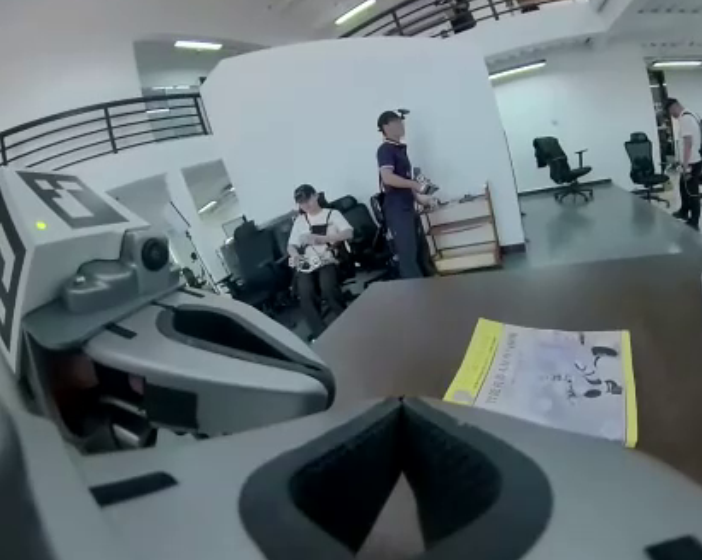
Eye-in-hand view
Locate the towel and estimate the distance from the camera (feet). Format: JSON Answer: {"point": null, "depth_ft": null}
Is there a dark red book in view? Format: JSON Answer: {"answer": false}
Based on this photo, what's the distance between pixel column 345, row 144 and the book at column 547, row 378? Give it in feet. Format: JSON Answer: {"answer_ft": 9.8}
